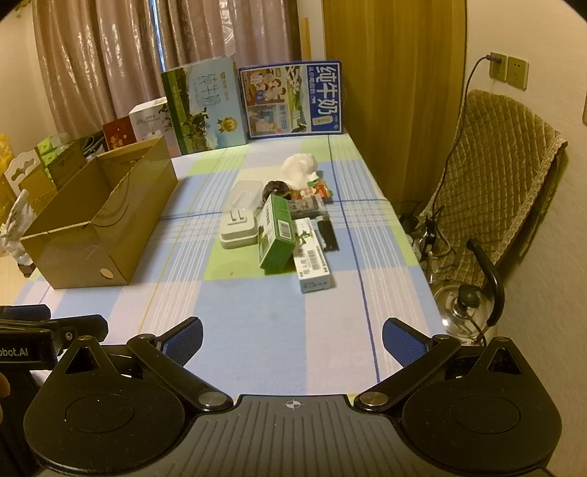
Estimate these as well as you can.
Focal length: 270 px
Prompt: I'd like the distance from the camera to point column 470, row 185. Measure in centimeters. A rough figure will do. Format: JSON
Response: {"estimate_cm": 73}

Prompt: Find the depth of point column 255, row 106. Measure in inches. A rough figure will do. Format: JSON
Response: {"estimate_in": 28}

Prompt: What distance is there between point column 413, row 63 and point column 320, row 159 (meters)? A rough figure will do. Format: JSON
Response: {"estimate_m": 0.51}

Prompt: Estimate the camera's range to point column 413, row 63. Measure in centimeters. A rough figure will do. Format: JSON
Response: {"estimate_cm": 68}

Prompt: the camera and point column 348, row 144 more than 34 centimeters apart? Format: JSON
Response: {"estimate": true}

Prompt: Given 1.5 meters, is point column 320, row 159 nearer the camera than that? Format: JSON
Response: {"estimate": true}

